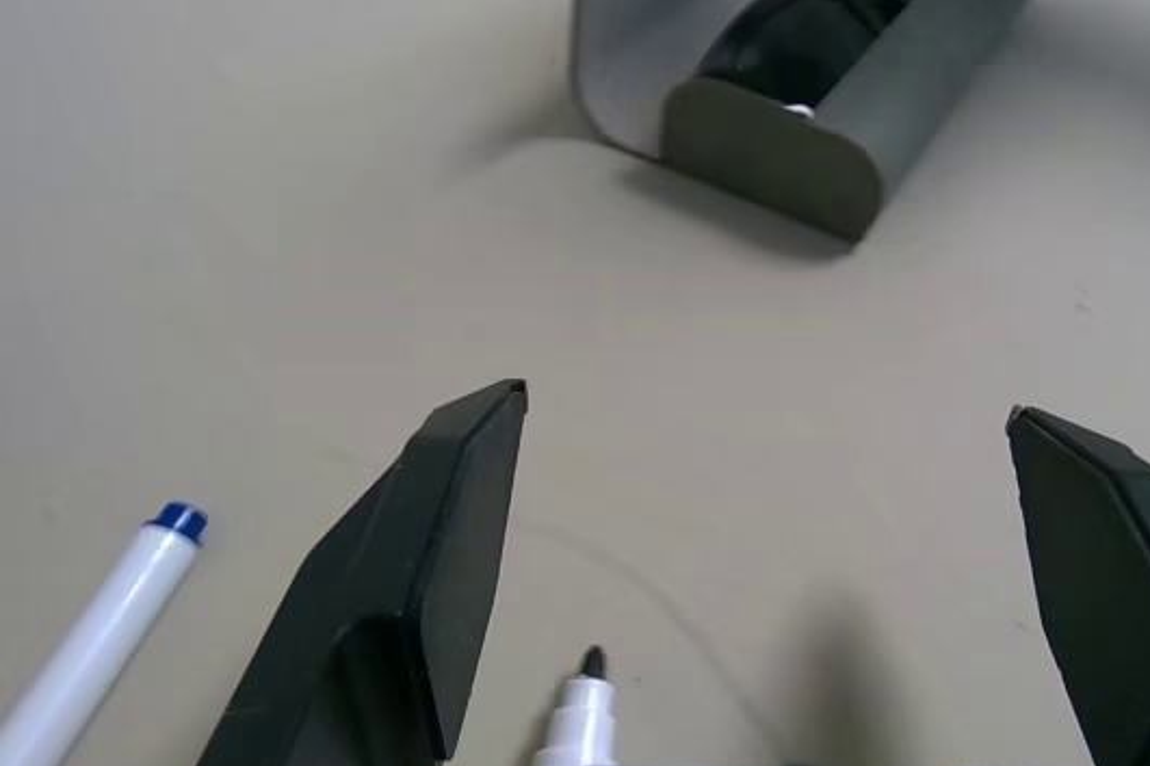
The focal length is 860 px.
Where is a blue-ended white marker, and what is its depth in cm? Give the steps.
Location: (109, 645)
Endpoints: (54, 649), (110, 686)
Size in pixels = sqrt((110 - 54)**2 + (686 - 649)**2) = 67 px
Physical size ~ 1.1 cm
Depth = focal length * physical size / size in pixels = 860 * 1.1 / 67 = 14.1 cm
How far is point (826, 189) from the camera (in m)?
0.199
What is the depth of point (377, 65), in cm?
24.1
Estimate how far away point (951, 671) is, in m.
0.141
